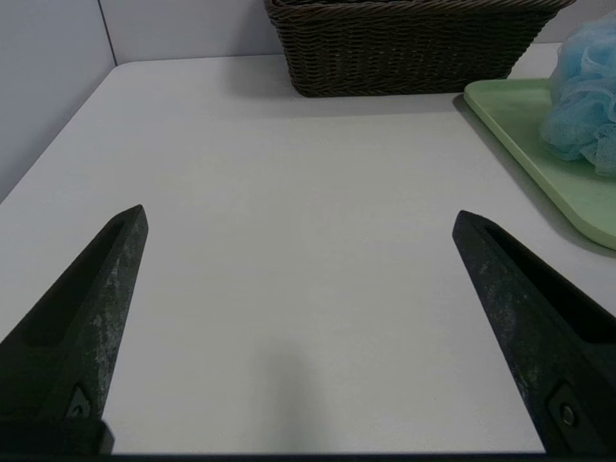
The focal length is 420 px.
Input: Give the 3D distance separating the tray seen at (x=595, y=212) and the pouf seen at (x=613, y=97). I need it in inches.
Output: around 3.2 in
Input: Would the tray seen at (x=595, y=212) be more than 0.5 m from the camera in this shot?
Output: no
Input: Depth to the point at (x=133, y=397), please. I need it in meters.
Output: around 0.193 m
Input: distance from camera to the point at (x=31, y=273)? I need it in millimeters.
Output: around 253 mm
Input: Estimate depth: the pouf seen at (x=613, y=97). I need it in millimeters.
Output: around 312 mm
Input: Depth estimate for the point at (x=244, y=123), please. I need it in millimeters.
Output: around 418 mm
